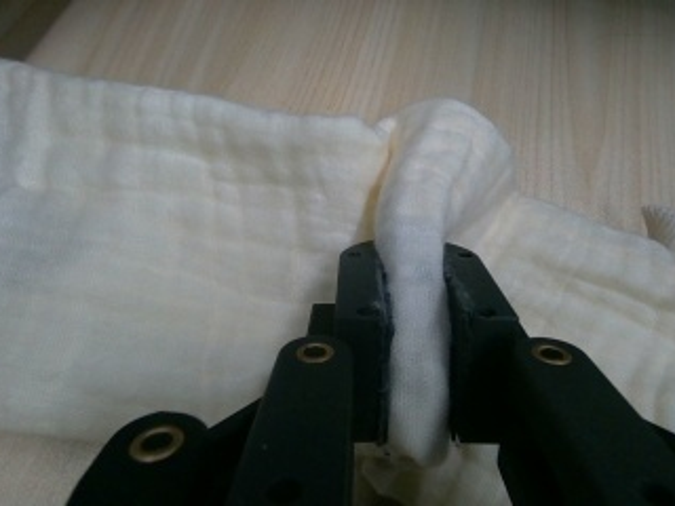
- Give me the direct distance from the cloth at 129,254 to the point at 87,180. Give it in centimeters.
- It comes to 2.6 centimeters.
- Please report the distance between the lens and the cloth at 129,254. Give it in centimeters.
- Roughly 11.9 centimeters from the viewpoint.
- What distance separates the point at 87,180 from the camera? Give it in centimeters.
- It's roughly 12.8 centimeters from the lens.
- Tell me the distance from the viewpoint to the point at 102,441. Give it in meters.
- Depth: 0.102 meters.
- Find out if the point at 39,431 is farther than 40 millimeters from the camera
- Yes
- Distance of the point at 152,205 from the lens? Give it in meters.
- 0.125 meters or so.
